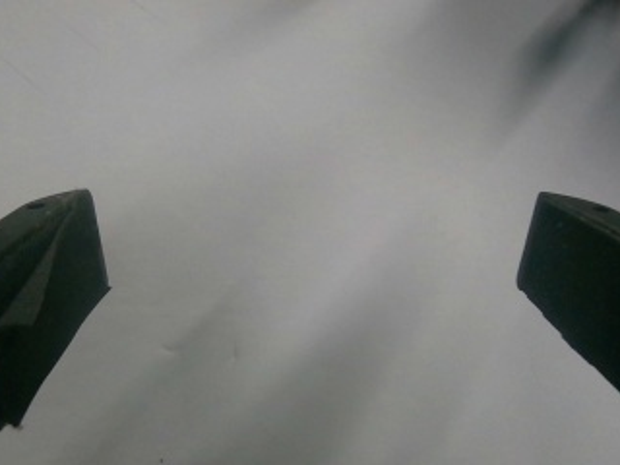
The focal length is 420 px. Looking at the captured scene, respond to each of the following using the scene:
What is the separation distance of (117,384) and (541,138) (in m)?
0.192

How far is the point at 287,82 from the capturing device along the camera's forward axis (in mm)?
176

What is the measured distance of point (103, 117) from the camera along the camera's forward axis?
0.151m

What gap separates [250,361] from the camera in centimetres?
12.3

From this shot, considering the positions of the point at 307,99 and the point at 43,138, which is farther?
the point at 307,99

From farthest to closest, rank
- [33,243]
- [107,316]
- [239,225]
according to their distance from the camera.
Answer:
1. [239,225]
2. [107,316]
3. [33,243]

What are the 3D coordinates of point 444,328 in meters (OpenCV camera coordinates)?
(0.044, 0.031, 0.139)

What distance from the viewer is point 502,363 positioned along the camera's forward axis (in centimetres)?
13.8

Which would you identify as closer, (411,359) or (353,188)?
(411,359)

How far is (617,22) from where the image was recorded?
245 millimetres

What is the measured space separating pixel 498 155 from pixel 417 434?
4.62 inches

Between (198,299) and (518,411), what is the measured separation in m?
0.105

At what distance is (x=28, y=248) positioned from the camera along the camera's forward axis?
6.4cm

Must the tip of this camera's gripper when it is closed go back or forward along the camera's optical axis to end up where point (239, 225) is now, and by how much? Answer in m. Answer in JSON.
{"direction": "forward", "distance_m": 0.034}

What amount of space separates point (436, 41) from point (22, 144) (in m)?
0.186

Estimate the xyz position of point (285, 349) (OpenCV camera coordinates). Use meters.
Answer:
(-0.007, 0.035, 0.126)

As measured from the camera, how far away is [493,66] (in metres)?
0.206

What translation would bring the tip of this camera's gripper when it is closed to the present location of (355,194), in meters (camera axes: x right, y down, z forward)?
(0.017, -0.010, 0.049)

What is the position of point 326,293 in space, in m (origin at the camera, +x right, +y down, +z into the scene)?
(0.005, 0.020, 0.137)

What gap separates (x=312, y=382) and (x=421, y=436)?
0.035 meters

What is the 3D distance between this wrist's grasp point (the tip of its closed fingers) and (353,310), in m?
0.043

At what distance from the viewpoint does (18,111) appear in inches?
5.74

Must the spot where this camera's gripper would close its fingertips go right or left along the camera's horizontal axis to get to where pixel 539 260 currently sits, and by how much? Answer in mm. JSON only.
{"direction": "right", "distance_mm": 48}

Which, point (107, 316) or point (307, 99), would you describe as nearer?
point (107, 316)

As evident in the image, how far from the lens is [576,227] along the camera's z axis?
0.262 feet

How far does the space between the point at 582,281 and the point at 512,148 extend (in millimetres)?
119

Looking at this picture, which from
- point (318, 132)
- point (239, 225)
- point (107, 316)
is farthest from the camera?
point (318, 132)
